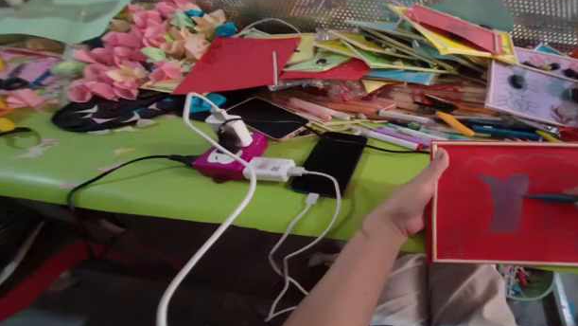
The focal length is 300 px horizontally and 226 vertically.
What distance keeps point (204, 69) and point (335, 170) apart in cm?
39.6

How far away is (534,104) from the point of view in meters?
0.416

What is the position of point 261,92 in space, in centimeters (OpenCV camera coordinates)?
(-4.4, -17.3, 59.8)

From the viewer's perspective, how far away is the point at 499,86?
42.8 cm

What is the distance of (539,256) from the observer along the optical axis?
0.276 m

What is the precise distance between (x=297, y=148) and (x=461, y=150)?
9.74 inches

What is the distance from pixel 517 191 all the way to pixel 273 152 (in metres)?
0.338

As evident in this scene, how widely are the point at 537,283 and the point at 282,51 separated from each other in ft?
4.175

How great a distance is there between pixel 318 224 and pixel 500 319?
0.402 m

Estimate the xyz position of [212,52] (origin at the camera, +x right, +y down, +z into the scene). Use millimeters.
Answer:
(-144, -301, 688)

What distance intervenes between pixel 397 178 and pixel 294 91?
310 millimetres

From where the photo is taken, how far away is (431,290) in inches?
20.98

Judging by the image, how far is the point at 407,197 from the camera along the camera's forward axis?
294 mm

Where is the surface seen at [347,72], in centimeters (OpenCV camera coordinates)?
(9.6, -19.7, 48.3)

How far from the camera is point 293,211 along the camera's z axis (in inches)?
15.28

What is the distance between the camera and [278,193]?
1.349ft

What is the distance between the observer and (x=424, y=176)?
0.964 feet

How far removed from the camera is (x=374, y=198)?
1.252 ft
